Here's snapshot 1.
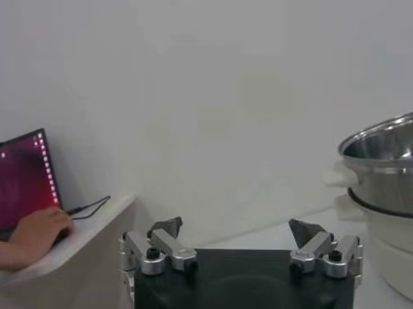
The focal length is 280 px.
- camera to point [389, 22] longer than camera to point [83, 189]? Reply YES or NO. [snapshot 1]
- NO
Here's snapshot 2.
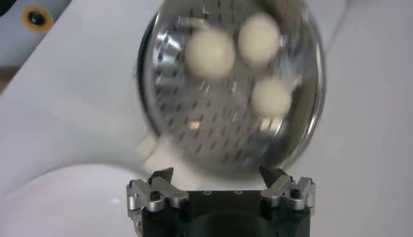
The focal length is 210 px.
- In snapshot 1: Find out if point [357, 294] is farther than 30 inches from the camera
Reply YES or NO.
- NO
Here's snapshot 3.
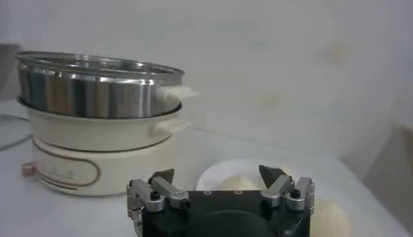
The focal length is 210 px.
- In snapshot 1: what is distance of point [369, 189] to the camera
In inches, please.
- 13.9 inches
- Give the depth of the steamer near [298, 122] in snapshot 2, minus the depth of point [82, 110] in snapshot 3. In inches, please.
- 4.0 inches
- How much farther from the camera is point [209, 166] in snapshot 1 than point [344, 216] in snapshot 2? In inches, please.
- 11.8 inches
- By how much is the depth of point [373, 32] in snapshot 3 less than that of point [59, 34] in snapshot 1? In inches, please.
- 7.5 inches
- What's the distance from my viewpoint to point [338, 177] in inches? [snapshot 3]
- 22.1 inches
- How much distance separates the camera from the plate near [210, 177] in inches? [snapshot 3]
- 17.1 inches
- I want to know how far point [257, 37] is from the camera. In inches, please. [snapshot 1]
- 26.6 inches
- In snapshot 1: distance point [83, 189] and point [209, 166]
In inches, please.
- 14.9 inches
